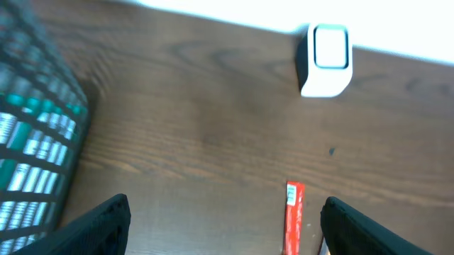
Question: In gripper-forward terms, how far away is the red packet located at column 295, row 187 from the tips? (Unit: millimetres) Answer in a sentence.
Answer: The along-axis distance from the fingertips to the red packet located at column 295, row 187 works out to 245 mm.

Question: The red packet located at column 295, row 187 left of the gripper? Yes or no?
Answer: No.

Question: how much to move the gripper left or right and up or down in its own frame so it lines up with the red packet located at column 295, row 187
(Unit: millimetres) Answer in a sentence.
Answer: To center the red packet located at column 295, row 187 on the tool axis, the gripper moves 117 mm right and 199 mm down.

